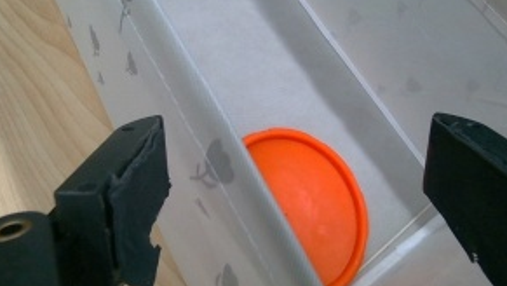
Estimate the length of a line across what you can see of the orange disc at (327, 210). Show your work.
Real span ≈ 13.9 cm
Edges: (281, 128), (360, 268)
Span in pixels = √((360 − 281)² + (268 − 128)²) = 161 px
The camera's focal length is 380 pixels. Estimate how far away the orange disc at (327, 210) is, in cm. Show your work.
Depth = focal length × real span ÷ span in pixels = 380 × 13.9 ÷ 161 = 32.8 cm
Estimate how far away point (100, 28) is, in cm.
23.2
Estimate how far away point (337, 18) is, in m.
0.451
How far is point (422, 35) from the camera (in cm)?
37.1
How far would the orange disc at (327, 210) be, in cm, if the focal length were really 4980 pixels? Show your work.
Depth = focal length × real span ÷ span in pixels = 4980 × 13.9 ÷ 161 = 430.0 cm
